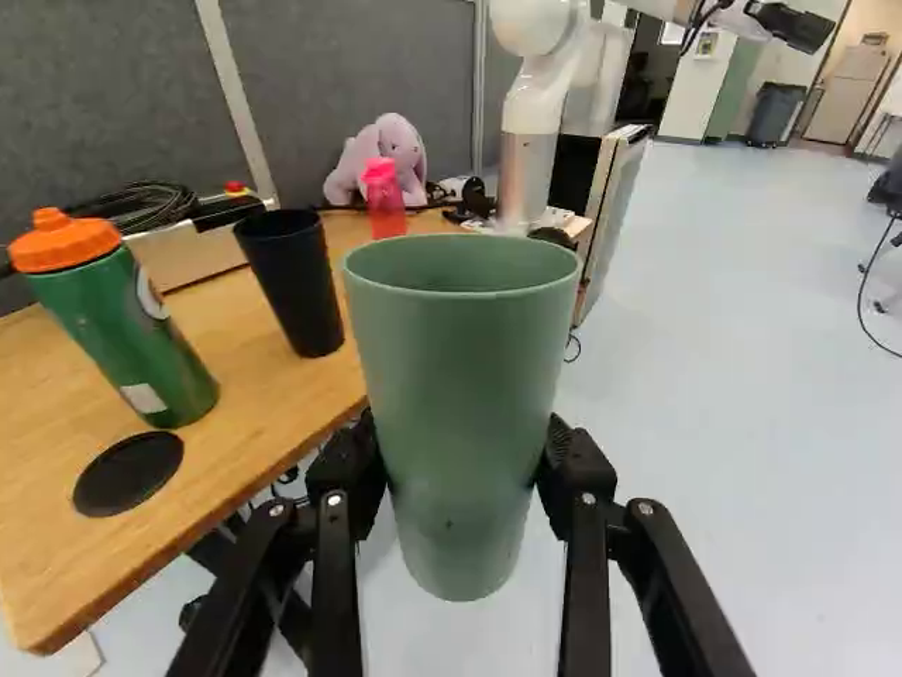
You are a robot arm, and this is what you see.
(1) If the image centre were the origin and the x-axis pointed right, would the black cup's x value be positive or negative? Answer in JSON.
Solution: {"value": "negative"}
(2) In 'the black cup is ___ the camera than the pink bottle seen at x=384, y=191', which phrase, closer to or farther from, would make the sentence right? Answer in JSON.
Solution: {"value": "closer to"}
